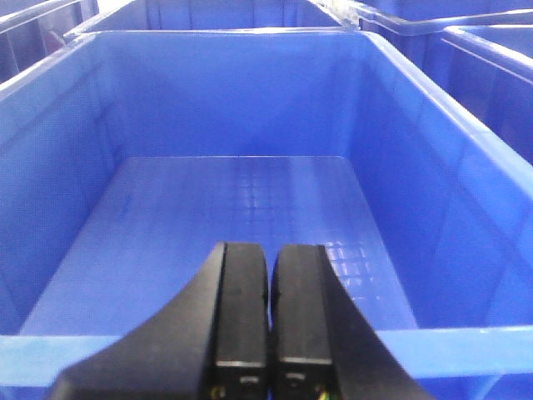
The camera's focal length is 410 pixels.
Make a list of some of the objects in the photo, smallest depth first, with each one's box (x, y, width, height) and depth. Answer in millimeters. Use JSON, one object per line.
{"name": "blue plastic bin", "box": [426, 26, 107, 137], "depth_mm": 426}
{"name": "blue plastic bin", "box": [0, 28, 533, 372], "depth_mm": 525}
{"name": "blue plastic bin", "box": [0, 0, 98, 82], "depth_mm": 690}

